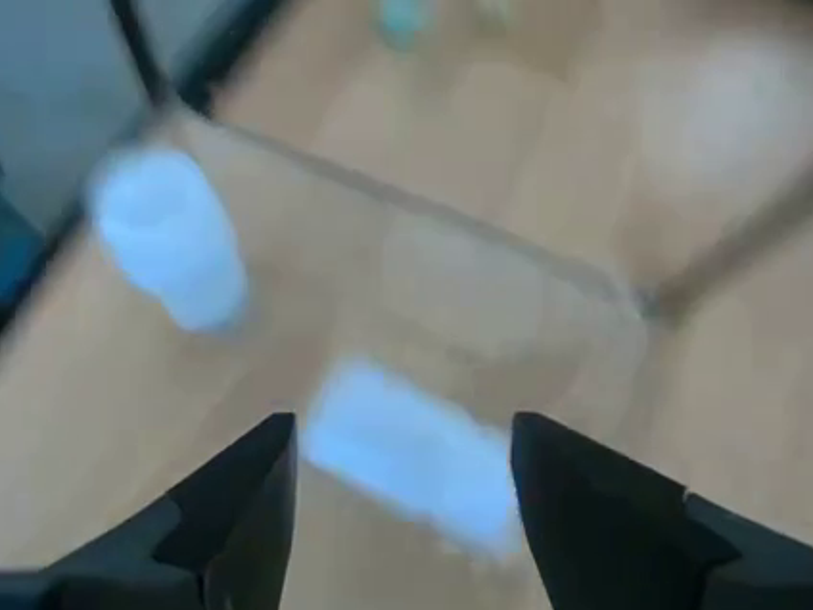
the white bottle at x=158, y=213 grip opening ... 3.2cm
